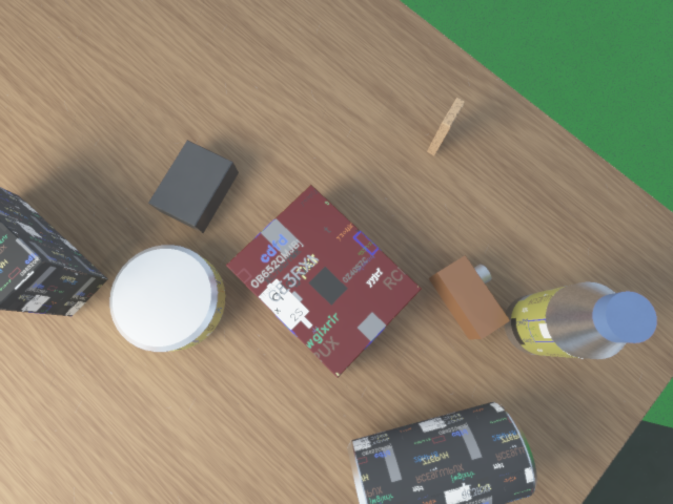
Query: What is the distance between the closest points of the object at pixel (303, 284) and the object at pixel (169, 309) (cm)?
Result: 1.3 centimeters
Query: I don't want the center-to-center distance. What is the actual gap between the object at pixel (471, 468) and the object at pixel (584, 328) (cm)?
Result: 5.1 centimeters
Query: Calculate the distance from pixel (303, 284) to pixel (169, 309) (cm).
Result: 10.6 centimeters
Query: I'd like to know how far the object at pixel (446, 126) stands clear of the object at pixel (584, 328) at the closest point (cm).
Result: 14.9 centimeters
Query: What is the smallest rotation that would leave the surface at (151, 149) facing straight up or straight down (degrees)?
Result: 0 deg
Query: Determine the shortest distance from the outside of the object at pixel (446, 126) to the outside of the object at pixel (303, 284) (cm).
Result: 10.8 centimeters
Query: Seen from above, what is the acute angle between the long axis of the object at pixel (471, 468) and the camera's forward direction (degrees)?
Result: 72 deg
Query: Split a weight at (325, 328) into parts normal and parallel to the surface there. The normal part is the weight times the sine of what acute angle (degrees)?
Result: 90 deg
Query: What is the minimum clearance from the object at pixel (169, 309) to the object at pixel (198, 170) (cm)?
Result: 2.0 centimeters
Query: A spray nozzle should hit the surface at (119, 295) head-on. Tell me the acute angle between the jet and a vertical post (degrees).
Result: 1 deg
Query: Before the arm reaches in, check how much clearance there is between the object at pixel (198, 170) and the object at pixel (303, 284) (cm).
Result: 4.7 centimeters
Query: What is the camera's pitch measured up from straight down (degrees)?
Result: 12 deg
